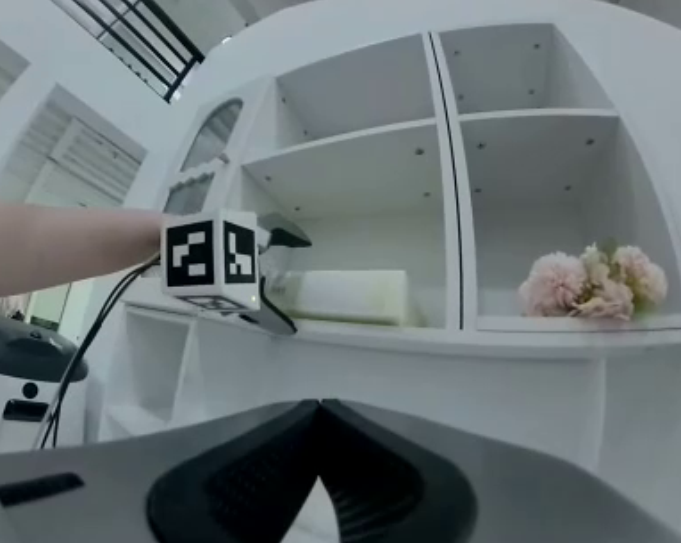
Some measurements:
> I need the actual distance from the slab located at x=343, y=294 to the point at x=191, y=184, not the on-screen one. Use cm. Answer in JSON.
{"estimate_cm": 48.0}
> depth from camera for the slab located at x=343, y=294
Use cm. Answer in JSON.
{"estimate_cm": 33.3}
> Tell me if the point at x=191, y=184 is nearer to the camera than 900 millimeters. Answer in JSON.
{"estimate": true}
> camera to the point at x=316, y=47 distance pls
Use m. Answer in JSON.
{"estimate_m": 1.096}
